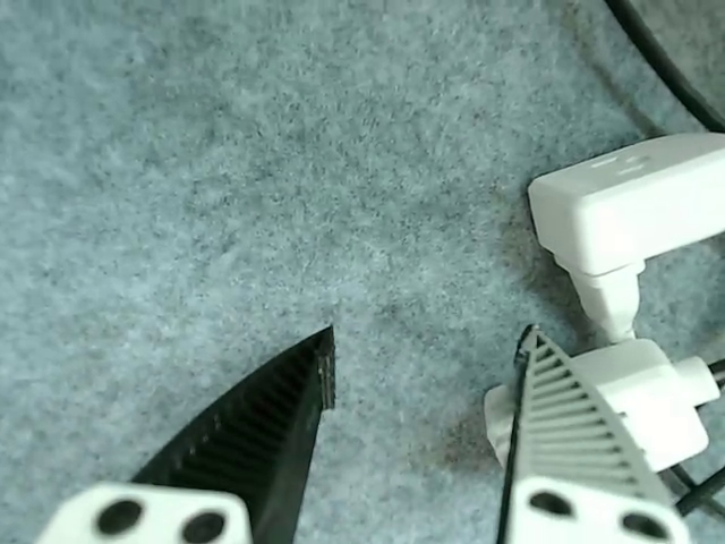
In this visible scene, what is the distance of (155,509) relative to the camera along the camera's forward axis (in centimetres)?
7.3

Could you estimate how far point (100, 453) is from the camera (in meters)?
0.132

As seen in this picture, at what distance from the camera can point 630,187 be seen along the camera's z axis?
0.114 meters

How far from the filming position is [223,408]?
99 millimetres

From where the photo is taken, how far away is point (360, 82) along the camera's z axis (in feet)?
0.420

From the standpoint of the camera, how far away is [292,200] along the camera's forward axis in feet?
0.427

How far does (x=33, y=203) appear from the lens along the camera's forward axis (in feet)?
0.395

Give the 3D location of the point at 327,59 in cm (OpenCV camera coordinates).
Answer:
(-0.9, -5.2, 12.6)

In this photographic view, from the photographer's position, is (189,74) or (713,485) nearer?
(189,74)

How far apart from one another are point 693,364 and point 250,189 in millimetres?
118

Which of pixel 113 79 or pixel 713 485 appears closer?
pixel 113 79

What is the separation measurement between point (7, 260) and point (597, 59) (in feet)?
0.516

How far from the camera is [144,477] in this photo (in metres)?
0.082

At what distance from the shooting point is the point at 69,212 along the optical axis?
0.122 m

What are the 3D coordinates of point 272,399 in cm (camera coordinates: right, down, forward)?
(-1.8, 2.5, 10.3)

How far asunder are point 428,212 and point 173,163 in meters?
0.065

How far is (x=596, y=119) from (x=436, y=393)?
0.287 ft

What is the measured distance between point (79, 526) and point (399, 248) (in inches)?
3.63

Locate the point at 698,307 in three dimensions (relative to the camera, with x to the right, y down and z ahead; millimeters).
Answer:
(102, 10, 156)

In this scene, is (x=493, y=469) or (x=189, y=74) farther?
(x=493, y=469)

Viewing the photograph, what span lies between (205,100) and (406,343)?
81mm
